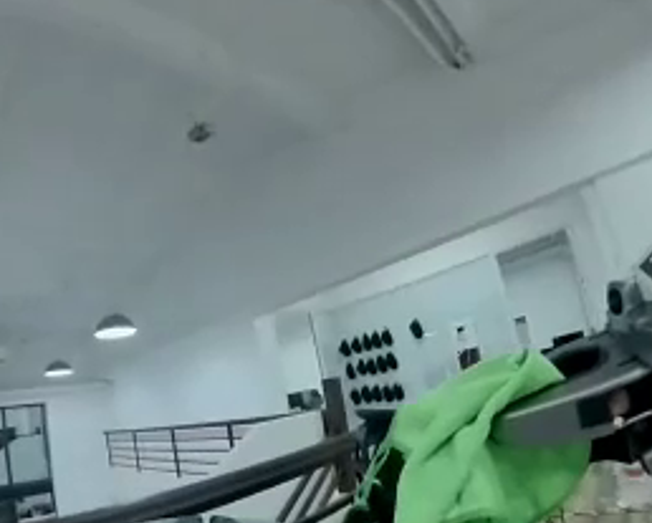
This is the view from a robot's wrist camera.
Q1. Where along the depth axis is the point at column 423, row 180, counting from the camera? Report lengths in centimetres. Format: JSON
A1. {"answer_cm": 345.2}

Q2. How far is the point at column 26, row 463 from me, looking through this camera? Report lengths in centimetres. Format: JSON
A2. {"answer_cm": 515.6}

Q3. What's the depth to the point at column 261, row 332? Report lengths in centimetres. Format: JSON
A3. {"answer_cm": 481.6}

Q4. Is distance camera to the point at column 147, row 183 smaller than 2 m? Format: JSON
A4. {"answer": false}

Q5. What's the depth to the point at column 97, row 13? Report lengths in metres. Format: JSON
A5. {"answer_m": 1.992}

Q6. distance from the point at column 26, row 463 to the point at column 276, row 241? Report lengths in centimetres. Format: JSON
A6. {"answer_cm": 662.3}

